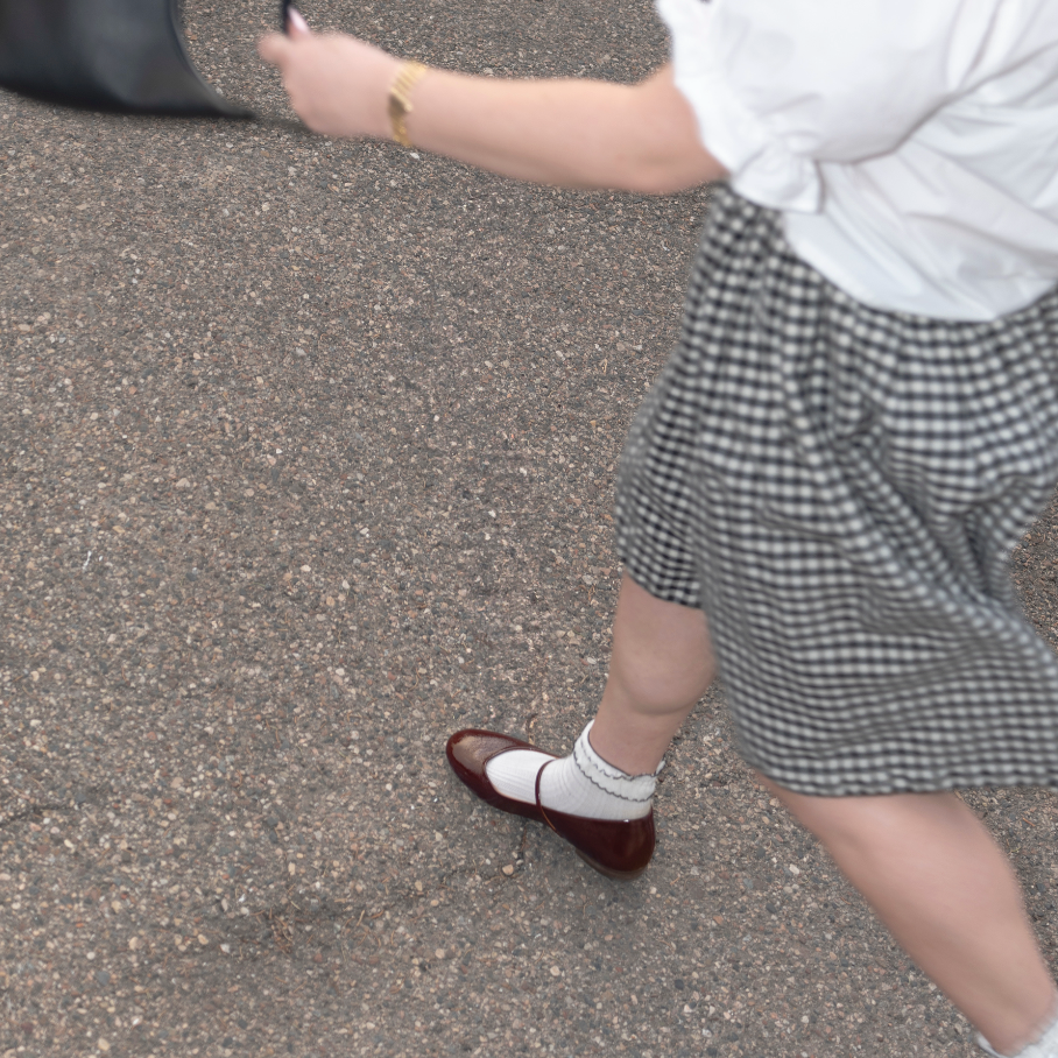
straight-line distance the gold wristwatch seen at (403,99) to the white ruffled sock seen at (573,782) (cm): 77.6
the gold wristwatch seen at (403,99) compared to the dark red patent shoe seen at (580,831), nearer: gold wristwatch
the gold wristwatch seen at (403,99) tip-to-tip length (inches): 2.3
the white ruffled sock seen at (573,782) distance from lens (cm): 163.9
